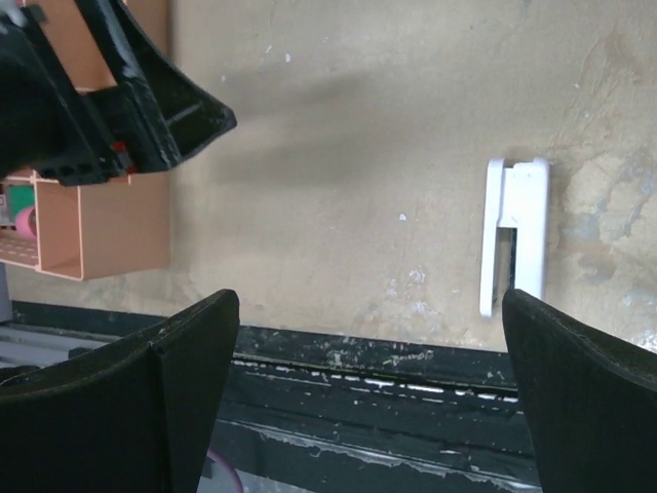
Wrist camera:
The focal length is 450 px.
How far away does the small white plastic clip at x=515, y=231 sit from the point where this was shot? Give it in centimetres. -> Around 27 centimetres.
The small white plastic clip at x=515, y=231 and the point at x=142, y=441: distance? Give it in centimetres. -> Around 24 centimetres.
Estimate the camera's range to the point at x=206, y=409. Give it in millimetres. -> Around 124 millimetres.
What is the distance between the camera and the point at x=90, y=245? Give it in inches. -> Around 17 inches.
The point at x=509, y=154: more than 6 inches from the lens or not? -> Yes.
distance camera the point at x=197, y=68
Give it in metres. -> Around 0.43 metres.
